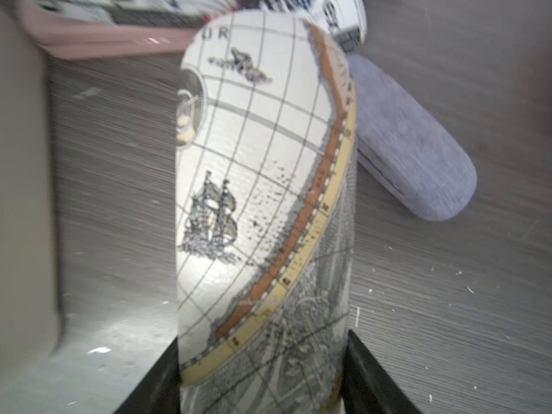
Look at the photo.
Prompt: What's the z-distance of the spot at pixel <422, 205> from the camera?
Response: Measured from the camera, the spot at pixel <422, 205> is 202 millimeters away.

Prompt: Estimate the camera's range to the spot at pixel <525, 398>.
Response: Looking through the camera, the spot at pixel <525, 398> is about 215 millimeters away.

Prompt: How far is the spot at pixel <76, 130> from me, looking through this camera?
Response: In this image, the depth of the spot at pixel <76, 130> is roughly 202 millimeters.

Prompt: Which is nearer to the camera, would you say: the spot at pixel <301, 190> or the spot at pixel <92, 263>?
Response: Weighing the spot at pixel <301, 190> against the spot at pixel <92, 263> for camera distance, the nearer is the spot at pixel <301, 190>.

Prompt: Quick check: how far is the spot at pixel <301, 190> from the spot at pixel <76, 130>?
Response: The distance from the spot at pixel <301, 190> to the spot at pixel <76, 130> is 238 millimeters.

